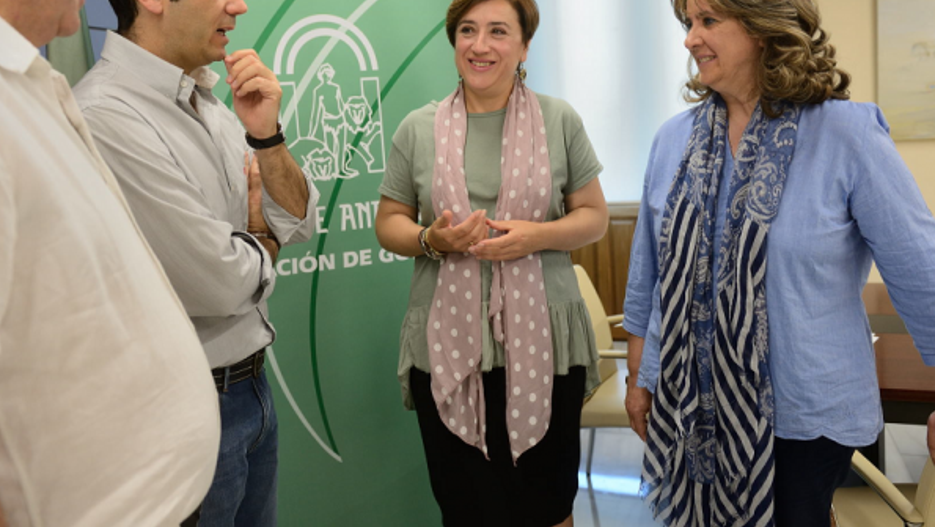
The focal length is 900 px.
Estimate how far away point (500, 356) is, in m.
1.910
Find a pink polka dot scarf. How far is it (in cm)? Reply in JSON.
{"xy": [506, 287], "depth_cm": 190.1}
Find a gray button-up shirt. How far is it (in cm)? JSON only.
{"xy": [189, 192], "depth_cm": 141.9}
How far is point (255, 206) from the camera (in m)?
1.637
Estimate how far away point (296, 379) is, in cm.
212.8
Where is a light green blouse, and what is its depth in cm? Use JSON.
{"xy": [483, 195], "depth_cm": 194.0}
